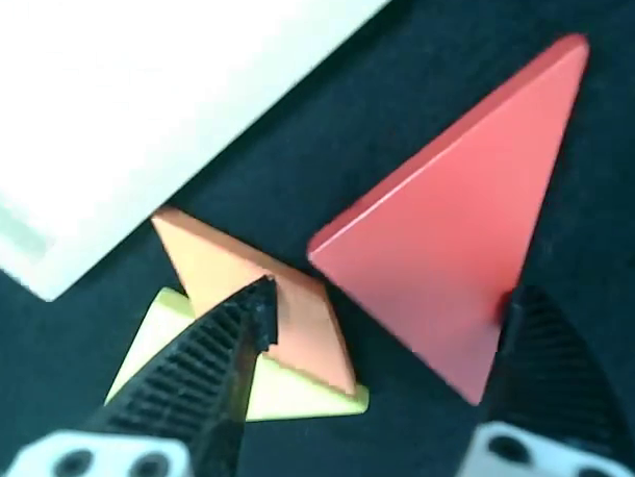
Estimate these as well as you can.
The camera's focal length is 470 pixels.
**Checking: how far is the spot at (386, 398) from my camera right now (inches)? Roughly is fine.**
About 6 in

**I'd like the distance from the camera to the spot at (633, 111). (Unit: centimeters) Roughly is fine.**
About 10 cm

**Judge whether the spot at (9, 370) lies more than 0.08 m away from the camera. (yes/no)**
Yes

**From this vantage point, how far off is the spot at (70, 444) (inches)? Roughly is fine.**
About 3 in

